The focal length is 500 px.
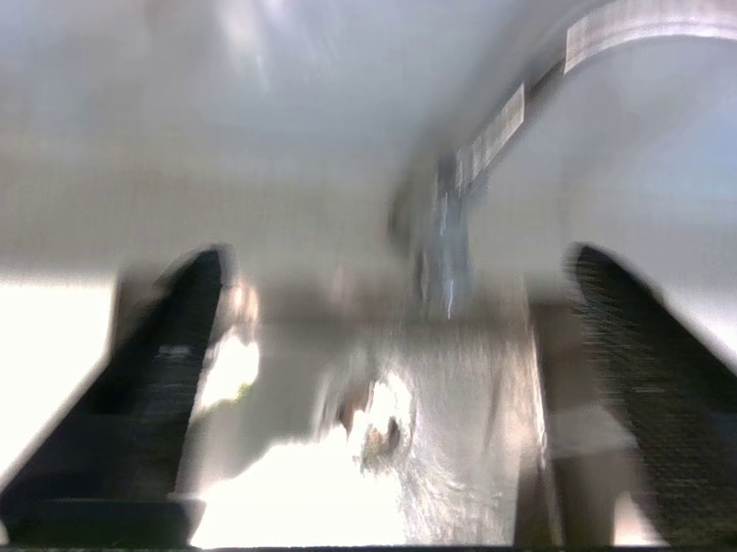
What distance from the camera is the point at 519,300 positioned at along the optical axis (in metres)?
0.530

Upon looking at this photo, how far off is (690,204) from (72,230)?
66.1 cm

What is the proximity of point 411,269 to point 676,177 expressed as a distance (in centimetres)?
36.3

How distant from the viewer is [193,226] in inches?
16.75

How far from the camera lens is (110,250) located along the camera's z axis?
40.0 centimetres

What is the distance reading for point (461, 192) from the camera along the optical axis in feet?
1.680

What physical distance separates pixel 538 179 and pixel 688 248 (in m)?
0.202

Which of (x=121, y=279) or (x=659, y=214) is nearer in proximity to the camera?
(x=121, y=279)

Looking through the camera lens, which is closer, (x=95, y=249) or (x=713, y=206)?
(x=95, y=249)

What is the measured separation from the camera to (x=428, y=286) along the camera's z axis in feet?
1.603

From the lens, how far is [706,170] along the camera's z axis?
58.8 cm

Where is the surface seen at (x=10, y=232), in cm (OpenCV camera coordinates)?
(-28.2, -3.4, 37.9)

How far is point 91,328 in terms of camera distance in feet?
1.239

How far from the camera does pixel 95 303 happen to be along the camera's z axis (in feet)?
1.259

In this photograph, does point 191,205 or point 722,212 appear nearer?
point 191,205

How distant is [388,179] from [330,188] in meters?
0.060

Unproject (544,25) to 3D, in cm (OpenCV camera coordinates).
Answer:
(11.9, -17.1, 34.2)

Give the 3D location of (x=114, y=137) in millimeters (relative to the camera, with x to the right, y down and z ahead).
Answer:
(-201, -109, 386)

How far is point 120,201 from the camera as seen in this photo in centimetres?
41.3

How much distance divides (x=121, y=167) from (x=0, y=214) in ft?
0.321

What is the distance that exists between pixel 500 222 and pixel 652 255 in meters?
0.192
